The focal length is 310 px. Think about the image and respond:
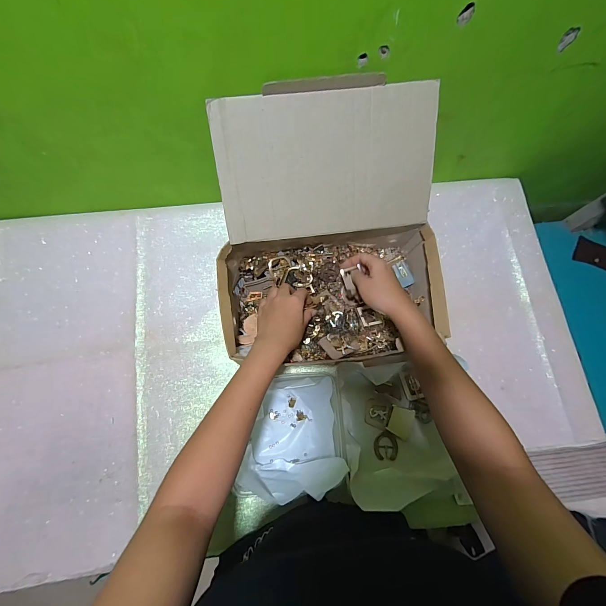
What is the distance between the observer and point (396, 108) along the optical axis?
0.433 metres

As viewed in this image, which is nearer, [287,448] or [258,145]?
[258,145]

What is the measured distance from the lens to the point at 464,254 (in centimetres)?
60.8

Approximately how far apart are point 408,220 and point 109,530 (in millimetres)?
656

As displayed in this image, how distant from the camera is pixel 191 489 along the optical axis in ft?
0.994

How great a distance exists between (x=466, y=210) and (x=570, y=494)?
514mm

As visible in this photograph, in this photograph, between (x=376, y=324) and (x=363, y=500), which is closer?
(x=363, y=500)

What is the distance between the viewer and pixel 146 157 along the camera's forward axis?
494 millimetres

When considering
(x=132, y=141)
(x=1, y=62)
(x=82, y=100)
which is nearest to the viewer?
(x=1, y=62)

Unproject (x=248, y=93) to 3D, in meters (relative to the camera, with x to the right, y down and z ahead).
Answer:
(-0.072, -0.280, 0.414)

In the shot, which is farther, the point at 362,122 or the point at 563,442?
the point at 563,442

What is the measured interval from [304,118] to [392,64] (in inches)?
4.88

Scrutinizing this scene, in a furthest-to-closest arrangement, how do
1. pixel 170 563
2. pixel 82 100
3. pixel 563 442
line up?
1. pixel 563 442
2. pixel 82 100
3. pixel 170 563

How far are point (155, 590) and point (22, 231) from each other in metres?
0.662

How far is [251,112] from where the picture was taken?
1.359ft

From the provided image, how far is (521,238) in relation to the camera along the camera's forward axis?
0.616m

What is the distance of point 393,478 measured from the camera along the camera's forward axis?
46.7cm

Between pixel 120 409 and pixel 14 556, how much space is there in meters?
0.234

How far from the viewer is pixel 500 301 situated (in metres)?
0.588

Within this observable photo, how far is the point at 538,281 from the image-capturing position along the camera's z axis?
23.12 inches

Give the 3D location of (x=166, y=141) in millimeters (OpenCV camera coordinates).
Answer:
(-207, -244, 467)

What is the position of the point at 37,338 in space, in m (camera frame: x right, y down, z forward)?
(-0.460, 0.062, 0.529)

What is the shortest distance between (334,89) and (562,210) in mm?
705
